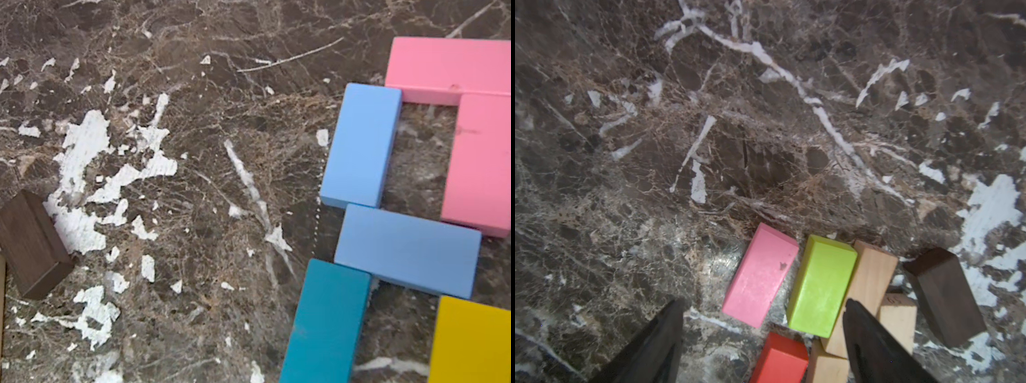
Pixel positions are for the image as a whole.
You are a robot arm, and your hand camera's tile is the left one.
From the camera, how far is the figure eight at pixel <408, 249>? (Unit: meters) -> 0.212 m
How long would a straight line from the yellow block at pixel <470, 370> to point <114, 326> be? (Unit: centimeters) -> 18.2 cm
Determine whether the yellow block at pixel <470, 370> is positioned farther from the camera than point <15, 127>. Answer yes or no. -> no
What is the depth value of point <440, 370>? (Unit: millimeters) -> 194 mm
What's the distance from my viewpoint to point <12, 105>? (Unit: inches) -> 13.5 in
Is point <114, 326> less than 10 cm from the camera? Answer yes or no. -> no
